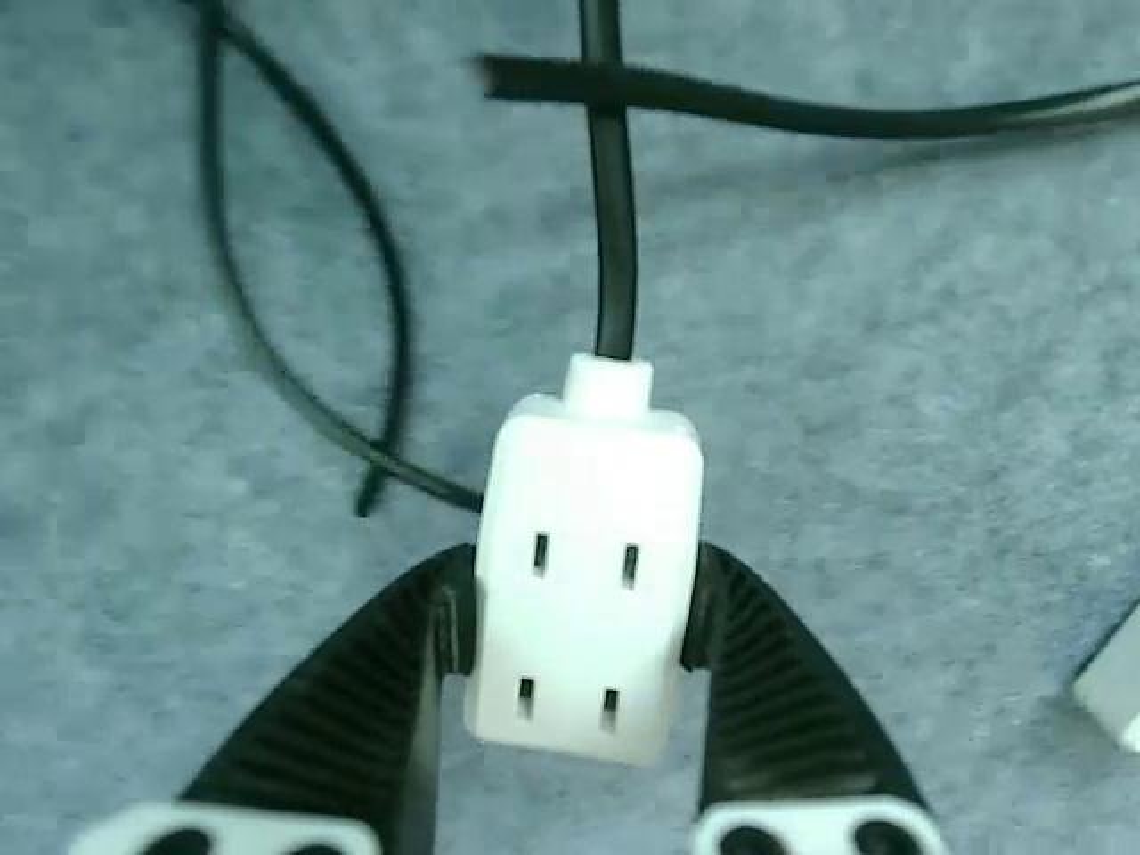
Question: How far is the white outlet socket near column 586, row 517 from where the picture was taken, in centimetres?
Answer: 11.0

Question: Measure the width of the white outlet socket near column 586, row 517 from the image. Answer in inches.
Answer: 1.2

